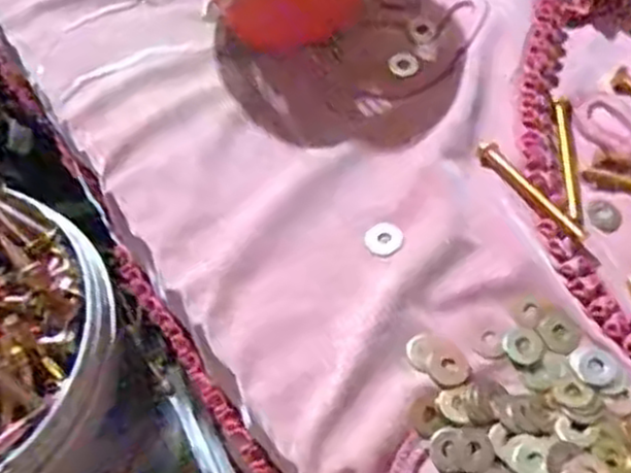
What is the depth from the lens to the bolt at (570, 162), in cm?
56.8
